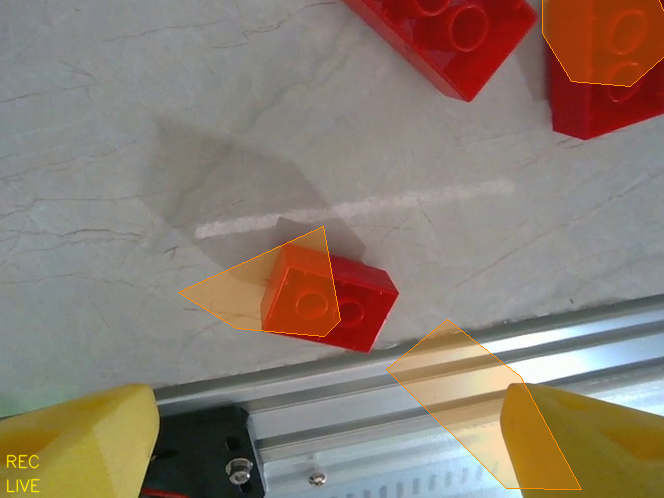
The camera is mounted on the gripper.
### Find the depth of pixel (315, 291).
15.8 cm

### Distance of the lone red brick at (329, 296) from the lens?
16.2 cm

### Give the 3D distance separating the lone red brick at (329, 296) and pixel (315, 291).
0.7 cm

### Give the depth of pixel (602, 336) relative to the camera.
23.0 cm

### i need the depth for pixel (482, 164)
16.9 cm

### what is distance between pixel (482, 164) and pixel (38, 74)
16.4 cm

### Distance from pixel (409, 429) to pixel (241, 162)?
17.9 cm

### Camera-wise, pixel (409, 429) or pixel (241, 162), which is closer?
pixel (241, 162)

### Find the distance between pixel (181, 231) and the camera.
16.1 cm

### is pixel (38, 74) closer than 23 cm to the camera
yes

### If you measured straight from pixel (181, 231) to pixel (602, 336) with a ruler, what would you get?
23.3 cm

